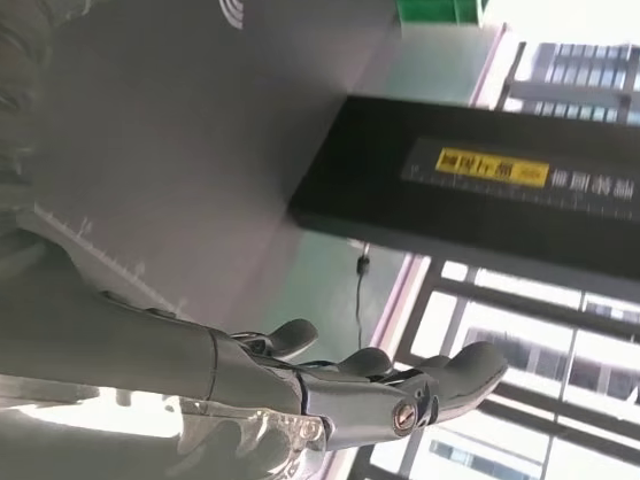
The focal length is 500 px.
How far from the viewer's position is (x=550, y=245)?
0.293 meters

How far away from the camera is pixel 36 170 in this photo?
0.221 m

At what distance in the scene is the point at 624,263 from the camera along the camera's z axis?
0.271 meters

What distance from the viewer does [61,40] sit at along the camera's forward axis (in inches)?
8.62

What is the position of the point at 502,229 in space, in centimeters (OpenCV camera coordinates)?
(11.8, -0.7, 30.8)

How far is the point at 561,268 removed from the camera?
0.936ft

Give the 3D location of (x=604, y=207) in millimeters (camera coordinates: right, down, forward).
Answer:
(178, -20, 290)

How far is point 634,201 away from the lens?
285 millimetres

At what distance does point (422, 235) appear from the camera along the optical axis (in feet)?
1.067

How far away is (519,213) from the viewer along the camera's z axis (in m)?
0.309

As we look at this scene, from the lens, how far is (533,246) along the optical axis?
0.972ft
